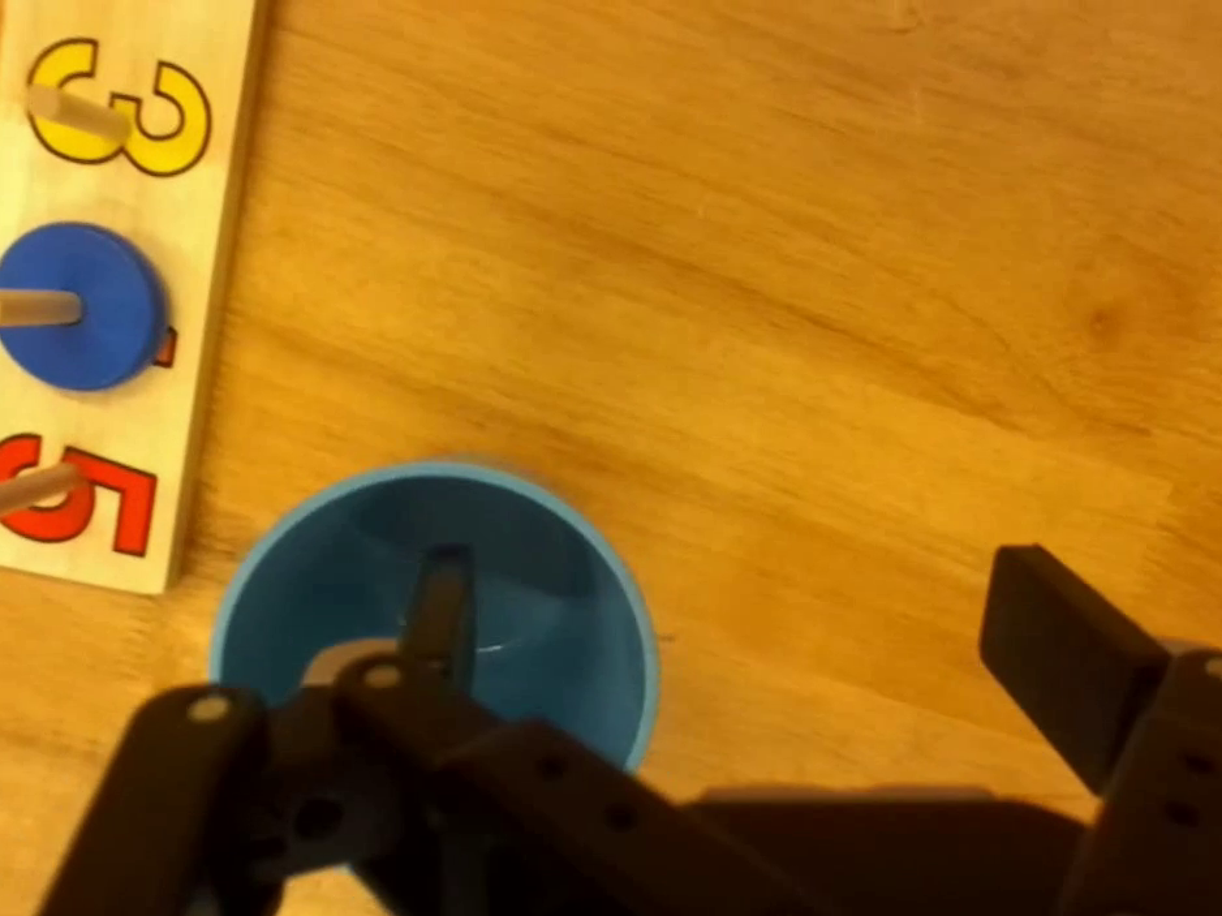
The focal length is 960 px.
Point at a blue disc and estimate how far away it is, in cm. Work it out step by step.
Pixel: (106, 345)
Opposite edges: (74, 222), (87, 391)
Size in pixels = sqrt((87 - 74)^2 + (391 - 222)^2) = 169 px
True size: about 3.9 cm
Distance = focal length * true size / size in pixels = 960 * 3.9 / 169 = 22.2 cm
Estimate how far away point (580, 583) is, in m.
0.24
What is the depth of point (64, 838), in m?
0.27
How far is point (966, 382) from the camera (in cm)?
24.6
